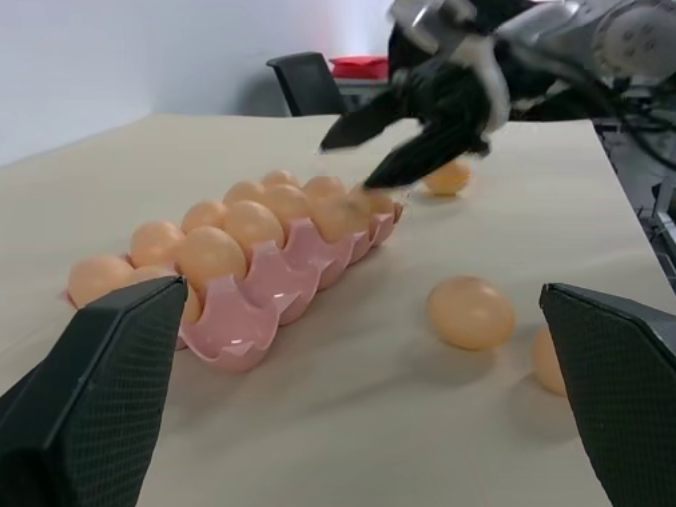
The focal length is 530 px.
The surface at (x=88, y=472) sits 6.2 centimetres from the camera.
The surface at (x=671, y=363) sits 6.8 centimetres from the camera.
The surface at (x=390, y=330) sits 30.3 centimetres from the camera.
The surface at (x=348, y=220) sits 34.5 centimetres from the camera.
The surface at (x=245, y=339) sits 26.9 centimetres from the camera.
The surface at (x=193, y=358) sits 29.0 centimetres from the camera.
